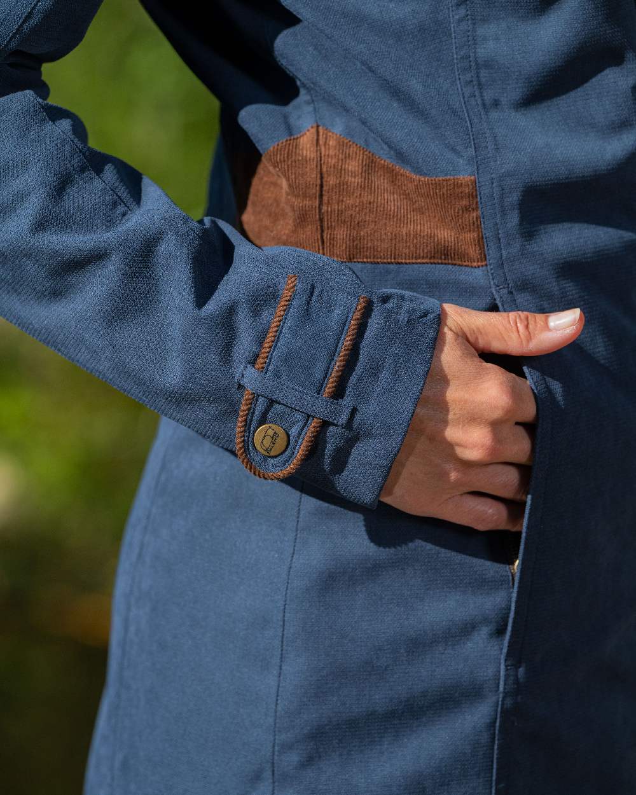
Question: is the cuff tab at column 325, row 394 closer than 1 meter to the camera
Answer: Yep

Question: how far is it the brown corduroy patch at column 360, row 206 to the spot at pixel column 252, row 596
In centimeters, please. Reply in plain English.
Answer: In the real scene, the brown corduroy patch at column 360, row 206 and the spot at pixel column 252, row 596 are separated by 18 centimeters, point to point.

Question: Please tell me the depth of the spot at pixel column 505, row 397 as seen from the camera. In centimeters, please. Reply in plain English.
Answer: Along the camera's viewing axis, the spot at pixel column 505, row 397 is 50 centimeters out.

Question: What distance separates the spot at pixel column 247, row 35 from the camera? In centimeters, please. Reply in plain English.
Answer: Seen from the camera, the spot at pixel column 247, row 35 lies at a depth of 54 centimeters.

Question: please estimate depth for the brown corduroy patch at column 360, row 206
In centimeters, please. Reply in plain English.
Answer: Along the camera's viewing axis, the brown corduroy patch at column 360, row 206 is 53 centimeters out.

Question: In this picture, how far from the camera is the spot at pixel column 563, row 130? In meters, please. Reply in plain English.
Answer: The spot at pixel column 563, row 130 is at a depth of 0.51 meters.

